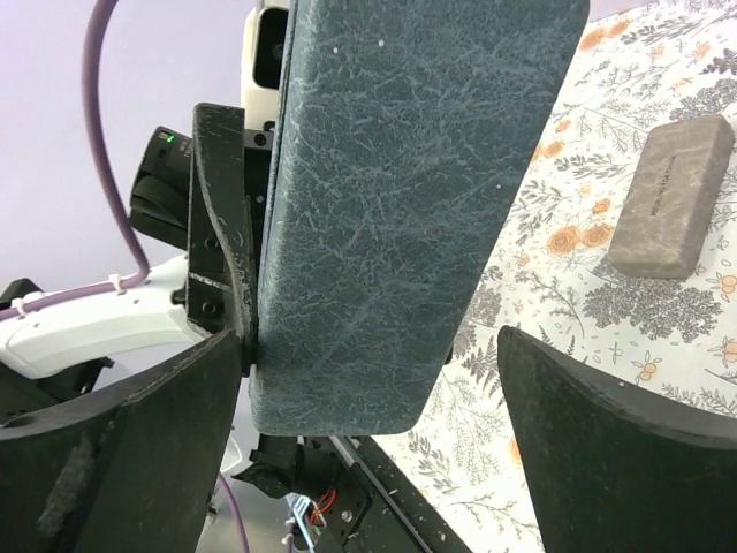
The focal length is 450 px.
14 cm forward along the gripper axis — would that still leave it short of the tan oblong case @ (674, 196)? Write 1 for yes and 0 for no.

1

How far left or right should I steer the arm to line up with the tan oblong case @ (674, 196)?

Right 27.8 cm

